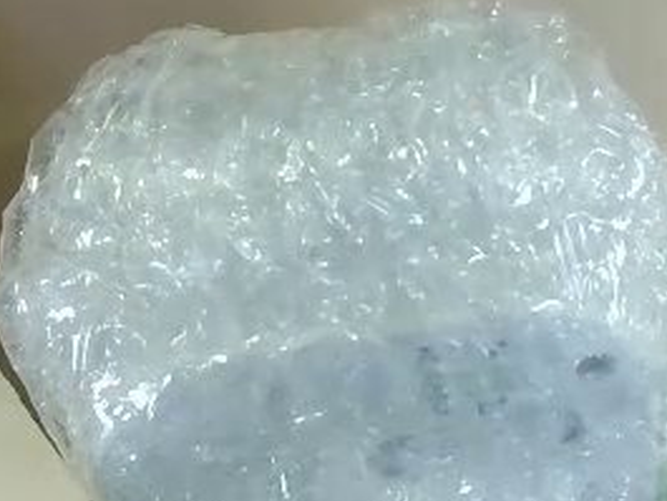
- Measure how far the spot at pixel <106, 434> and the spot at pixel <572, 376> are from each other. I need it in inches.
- Roughly 2.0 inches
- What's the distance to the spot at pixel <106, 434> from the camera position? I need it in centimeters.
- Roughly 9.8 centimeters
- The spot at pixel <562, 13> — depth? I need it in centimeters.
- Roughly 30.9 centimeters
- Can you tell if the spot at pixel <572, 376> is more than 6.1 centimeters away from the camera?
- Yes
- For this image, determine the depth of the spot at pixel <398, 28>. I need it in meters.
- Roughly 0.101 meters
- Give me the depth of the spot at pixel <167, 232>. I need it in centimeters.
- Roughly 9.3 centimeters
